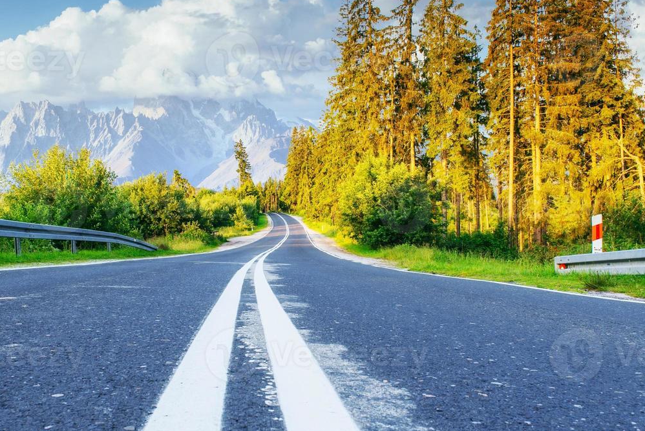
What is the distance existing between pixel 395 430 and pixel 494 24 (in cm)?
3095

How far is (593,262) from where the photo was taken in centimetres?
894

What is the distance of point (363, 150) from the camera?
3631cm

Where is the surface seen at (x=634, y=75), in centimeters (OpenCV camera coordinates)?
(1737, -784, 2917)

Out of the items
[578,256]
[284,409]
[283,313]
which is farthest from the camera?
[578,256]

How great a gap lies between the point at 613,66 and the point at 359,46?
16.0 metres

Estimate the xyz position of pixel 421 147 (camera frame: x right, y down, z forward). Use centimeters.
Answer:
(689, -477, 3513)

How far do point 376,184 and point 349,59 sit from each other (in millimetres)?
16135

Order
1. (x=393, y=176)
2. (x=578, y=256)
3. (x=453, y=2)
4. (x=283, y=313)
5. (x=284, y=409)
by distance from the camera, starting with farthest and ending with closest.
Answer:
(x=453, y=2) → (x=393, y=176) → (x=578, y=256) → (x=283, y=313) → (x=284, y=409)

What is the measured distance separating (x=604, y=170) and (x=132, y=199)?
2583cm

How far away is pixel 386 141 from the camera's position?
35117 millimetres

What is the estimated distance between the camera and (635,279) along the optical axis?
7977 millimetres

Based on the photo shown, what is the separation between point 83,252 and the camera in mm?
13780

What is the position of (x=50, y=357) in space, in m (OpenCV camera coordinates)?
(-1.37, 0.72, 2.29)

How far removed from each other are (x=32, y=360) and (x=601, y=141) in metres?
28.8

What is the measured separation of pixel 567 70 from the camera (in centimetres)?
2703

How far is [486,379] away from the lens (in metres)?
2.32

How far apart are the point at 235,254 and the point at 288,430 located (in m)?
19.8

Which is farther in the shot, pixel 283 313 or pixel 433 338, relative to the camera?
pixel 283 313

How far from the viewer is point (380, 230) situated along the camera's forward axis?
83.7 feet

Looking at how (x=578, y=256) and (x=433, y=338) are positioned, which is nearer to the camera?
(x=433, y=338)

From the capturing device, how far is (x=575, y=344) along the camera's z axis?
10.8ft

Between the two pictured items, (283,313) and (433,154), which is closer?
(283,313)
